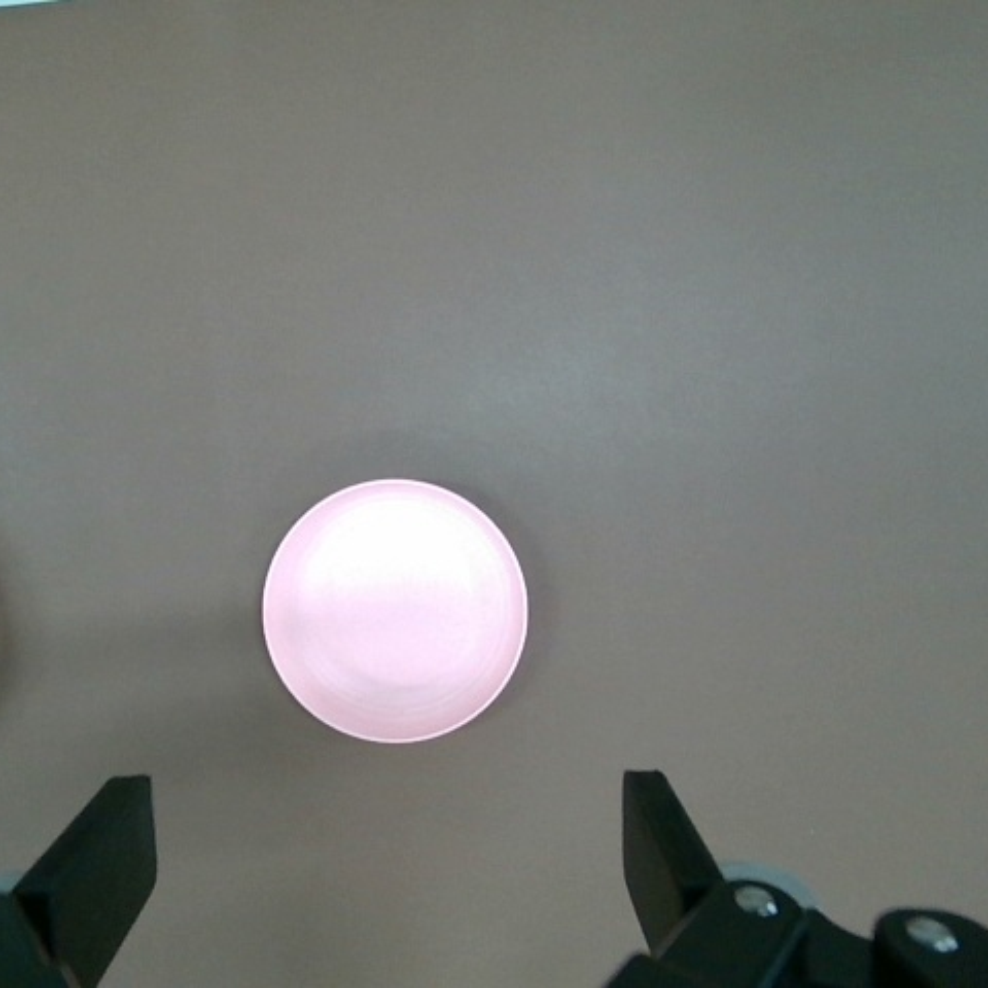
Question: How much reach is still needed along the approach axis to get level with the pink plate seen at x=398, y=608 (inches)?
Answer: 17.3 inches

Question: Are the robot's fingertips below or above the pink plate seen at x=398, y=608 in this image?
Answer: below

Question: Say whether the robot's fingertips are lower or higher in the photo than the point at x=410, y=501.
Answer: lower

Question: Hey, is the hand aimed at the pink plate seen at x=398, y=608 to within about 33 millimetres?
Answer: no

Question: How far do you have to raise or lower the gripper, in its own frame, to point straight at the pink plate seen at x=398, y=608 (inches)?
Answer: down: 3.0 inches

